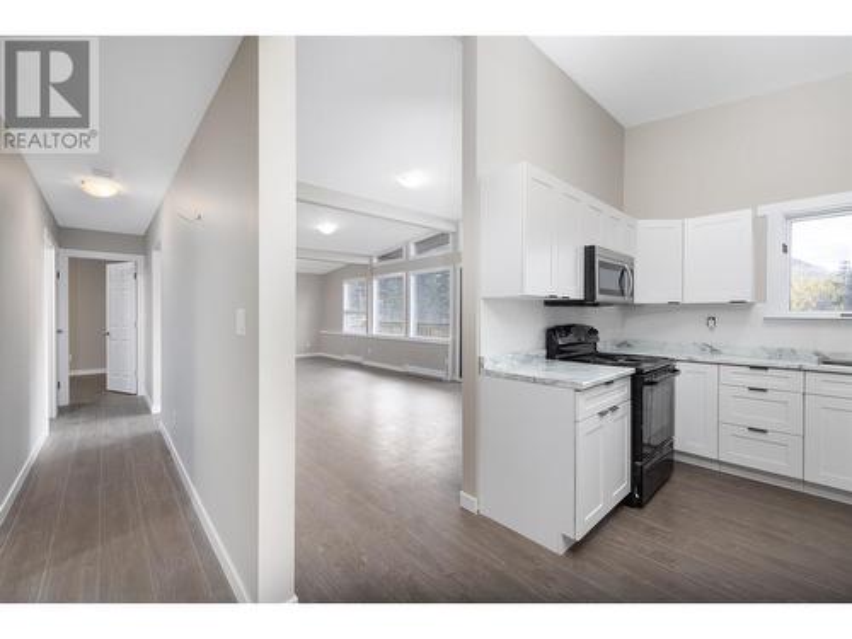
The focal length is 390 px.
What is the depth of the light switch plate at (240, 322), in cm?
162.6
